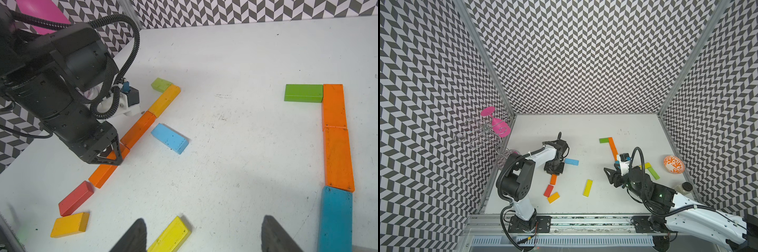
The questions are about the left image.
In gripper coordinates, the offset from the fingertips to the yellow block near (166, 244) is 4.0 centimetres left, 15.6 centimetres down and 8.7 centimetres forward.
